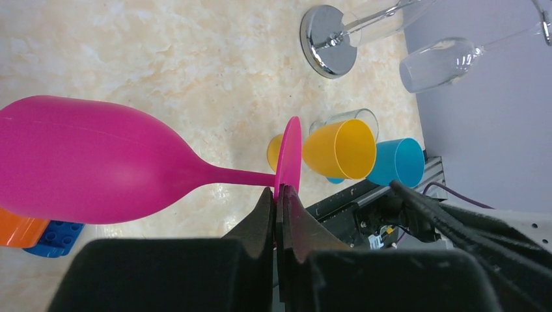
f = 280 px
- How far is point (220, 226) from me, looking through this camera? Round it.
- about 17 inches
- Estimate depth: point (358, 90). Round it.
- about 25 inches
- What's the distance to point (487, 26) from the camera position? Round it.
- about 26 inches
- Point (373, 62) is how far from the camera? Round it.
- about 27 inches
- Let me know the depth of point (393, 39). Round it.
- about 29 inches
- From this vantage point, how far off is point (33, 33)? Round it.
- about 13 inches
- Guess how far point (187, 112) is from the lens. Round it.
- about 16 inches
- Please give distance of point (33, 33) from point (220, 226). Round it.
- about 13 inches
